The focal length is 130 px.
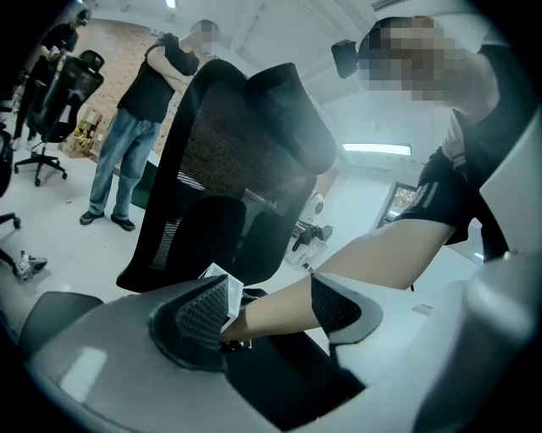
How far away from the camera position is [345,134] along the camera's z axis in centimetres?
212.5

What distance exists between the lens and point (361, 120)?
163.3cm

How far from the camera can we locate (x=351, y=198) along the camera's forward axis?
2.589 m

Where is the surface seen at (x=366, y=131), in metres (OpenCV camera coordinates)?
(1.737, -1.531, 1.768)

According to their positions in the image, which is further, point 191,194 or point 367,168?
point 367,168

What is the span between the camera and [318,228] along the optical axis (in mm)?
2397

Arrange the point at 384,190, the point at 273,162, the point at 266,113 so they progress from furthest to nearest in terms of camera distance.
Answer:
the point at 384,190
the point at 273,162
the point at 266,113

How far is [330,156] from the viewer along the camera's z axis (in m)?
0.382

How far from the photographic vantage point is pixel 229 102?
20.5 cm

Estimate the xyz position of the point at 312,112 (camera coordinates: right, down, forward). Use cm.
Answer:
(12.5, -31.3, 32.0)

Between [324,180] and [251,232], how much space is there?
3.104 m

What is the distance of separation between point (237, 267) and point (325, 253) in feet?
8.493

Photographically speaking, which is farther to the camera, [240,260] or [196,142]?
[240,260]

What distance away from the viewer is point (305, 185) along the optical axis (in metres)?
0.465

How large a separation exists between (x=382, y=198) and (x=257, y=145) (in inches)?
113.38

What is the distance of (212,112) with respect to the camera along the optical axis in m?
0.195

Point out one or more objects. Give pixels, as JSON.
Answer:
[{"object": "black mesh backrest", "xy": [229, 145]}]

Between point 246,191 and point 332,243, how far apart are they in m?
2.684
